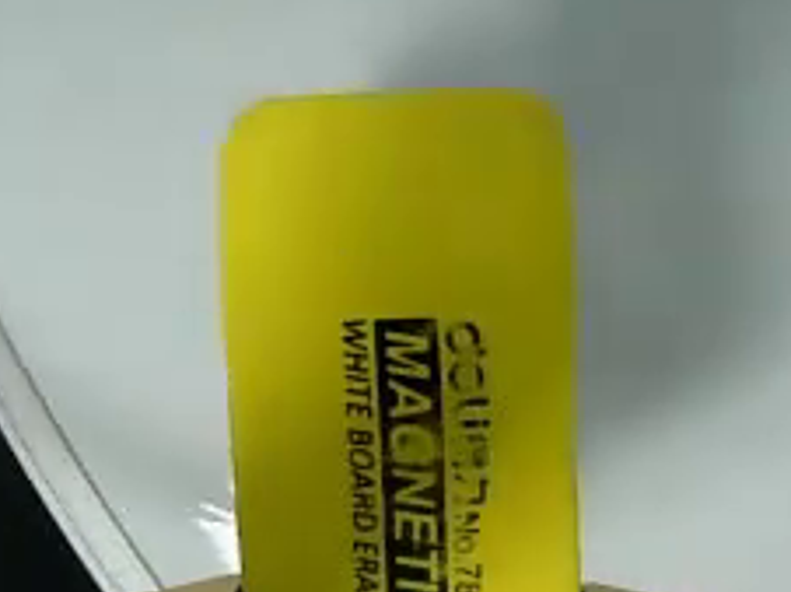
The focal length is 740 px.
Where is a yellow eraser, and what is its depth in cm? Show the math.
Location: (400, 222)
Edge pixels: (237, 457), (573, 443)
Span in the image = sqrt((573 - 237)^2 + (457 - 443)^2) = 336 px
Actual span: about 4.2 cm
Distance from the camera = focal length * actual span / span in the image = 740 * 4.2 / 336 = 9.2 cm
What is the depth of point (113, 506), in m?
0.18
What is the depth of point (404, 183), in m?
0.09
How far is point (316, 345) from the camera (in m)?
0.09
